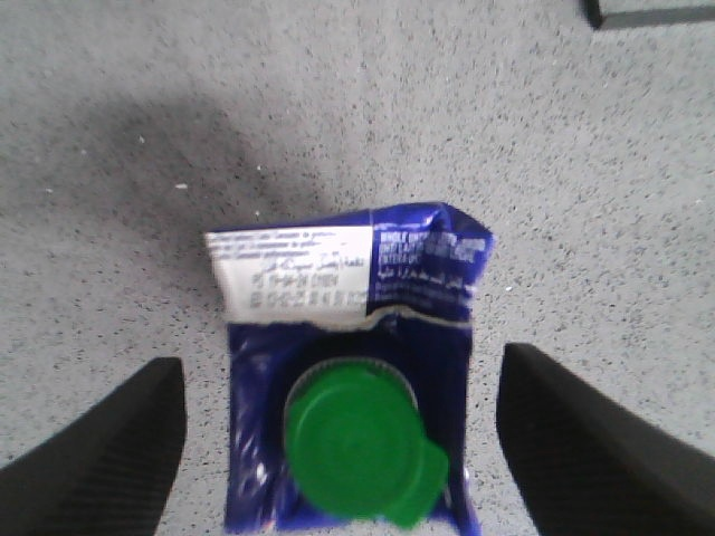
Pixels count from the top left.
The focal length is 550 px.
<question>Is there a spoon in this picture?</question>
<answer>No, there isn't.</answer>
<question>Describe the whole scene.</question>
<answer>A camera looks down at a speckled grey surface where a dark blue and white carton with a green screw cap sits between two blurry dark gripper fingers. The carton has small white printing on its blue part. Part of a dark grey object is visible at the top right edge.</answer>
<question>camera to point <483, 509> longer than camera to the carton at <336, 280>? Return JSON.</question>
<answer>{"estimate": true}</answer>
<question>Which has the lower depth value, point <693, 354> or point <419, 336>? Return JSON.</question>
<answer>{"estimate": "point <419, 336>"}</answer>
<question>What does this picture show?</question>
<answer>It shows a blue and white carton with a round green cap, seen from above on a speckled grey surface, with dark gripper fingers on either side.</answer>
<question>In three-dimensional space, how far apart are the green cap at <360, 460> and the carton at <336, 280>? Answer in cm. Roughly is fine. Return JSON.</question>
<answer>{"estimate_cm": 4}</answer>
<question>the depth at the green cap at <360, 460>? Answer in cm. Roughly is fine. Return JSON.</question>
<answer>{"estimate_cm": 12}</answer>
